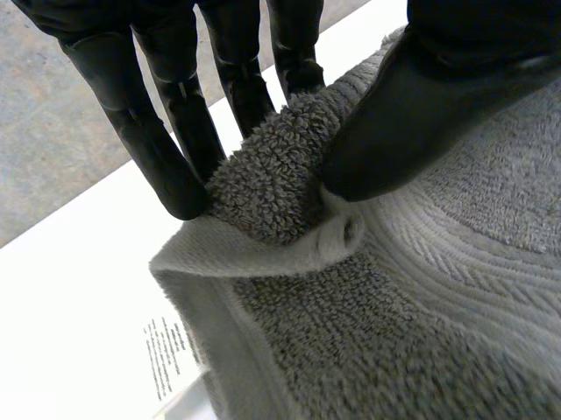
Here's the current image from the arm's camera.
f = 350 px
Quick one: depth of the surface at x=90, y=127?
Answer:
49.5 cm.
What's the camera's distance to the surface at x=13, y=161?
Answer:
46.3 cm.
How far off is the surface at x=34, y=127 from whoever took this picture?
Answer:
46.2 cm.
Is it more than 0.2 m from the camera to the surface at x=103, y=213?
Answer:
Yes.
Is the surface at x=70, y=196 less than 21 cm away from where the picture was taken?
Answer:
No.
